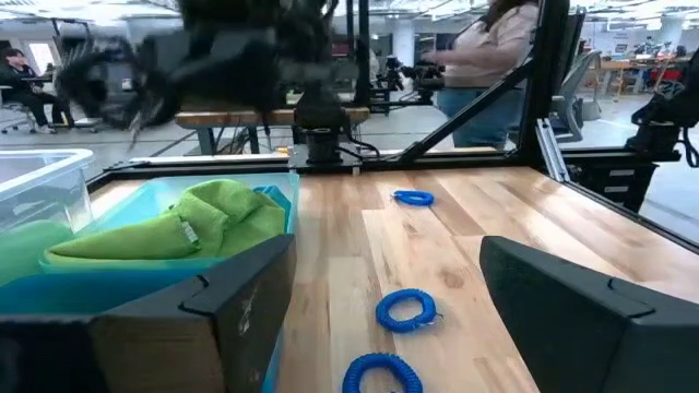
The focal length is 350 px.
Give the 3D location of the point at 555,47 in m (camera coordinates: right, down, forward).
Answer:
(0.359, -0.273, 0.620)

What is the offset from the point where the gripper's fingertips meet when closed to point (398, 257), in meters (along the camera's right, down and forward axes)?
(0.041, 0.044, 0.291)

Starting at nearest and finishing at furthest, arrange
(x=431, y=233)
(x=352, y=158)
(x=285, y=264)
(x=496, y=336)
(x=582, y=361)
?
(x=582, y=361) < (x=285, y=264) < (x=496, y=336) < (x=431, y=233) < (x=352, y=158)

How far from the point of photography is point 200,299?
71 mm

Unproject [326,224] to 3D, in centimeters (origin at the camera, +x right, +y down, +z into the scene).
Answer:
(-3.6, 3.1, 47.9)

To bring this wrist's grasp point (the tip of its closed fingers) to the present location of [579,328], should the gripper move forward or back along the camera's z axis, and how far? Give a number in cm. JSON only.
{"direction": "back", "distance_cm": 4.4}

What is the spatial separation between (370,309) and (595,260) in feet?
0.86

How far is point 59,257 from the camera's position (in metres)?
0.30

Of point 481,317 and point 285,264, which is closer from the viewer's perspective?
point 285,264

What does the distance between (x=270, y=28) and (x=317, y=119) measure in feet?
1.44

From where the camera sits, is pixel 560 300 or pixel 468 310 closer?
pixel 560 300

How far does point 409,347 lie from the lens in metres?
0.27

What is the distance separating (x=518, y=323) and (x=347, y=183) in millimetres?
530

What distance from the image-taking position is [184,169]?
0.71 meters

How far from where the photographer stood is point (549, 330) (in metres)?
0.07

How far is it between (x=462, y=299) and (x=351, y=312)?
105mm

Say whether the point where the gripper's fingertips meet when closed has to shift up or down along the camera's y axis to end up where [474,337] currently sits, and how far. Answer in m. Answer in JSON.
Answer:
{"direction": "down", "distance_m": 0.091}

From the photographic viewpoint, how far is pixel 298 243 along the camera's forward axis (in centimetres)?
43.3

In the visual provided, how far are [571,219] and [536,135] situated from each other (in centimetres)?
25.5

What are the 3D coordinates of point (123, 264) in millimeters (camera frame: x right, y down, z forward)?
(-191, 53, 293)

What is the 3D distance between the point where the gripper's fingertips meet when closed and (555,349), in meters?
0.05

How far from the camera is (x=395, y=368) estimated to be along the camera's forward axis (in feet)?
0.81

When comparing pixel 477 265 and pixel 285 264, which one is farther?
pixel 477 265

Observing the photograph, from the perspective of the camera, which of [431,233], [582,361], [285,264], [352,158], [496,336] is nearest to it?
[582,361]

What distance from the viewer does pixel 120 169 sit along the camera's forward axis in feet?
2.29

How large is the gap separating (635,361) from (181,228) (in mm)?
344

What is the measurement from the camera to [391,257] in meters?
0.40
